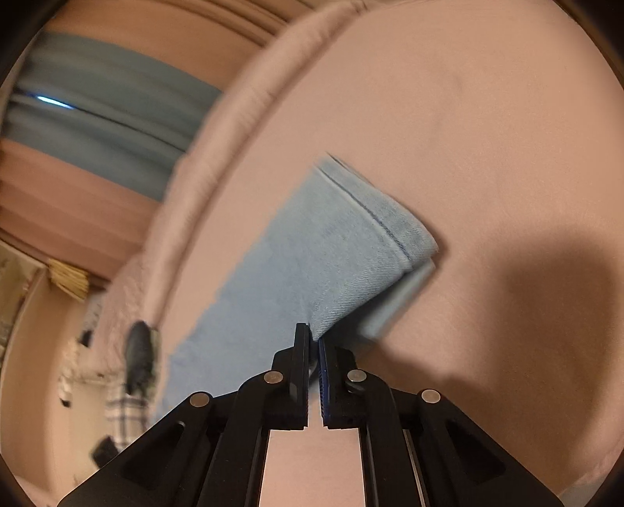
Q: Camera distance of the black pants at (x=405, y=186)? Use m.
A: I don't see any black pants in this image.
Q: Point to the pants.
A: (x=351, y=249)
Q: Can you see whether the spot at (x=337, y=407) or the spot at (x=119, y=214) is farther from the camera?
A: The spot at (x=119, y=214)
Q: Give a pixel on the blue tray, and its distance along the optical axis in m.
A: I can't spot any blue tray.
